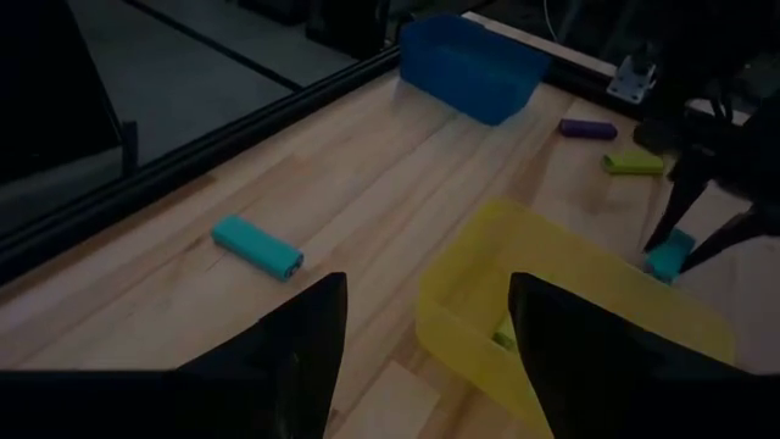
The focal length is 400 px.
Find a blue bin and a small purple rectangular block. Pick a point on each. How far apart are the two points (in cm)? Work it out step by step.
Blue bin: pixel (480, 71), depth: about 48.7 cm
Small purple rectangular block: pixel (575, 128), depth: about 52.6 cm
Gap across the image: about 14.9 cm
Depth gap = 52.6 - 48.7 = 3.9 cm
Straight-line distance = sqrt(gap across the image^2 + depth gap^2) = sqrt(14.9^2 + 3.9^2) = 15.4 cm
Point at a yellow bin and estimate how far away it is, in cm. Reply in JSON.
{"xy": [507, 243], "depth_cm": 33.5}
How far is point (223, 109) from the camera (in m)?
1.881
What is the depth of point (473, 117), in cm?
52.5
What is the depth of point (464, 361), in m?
0.263
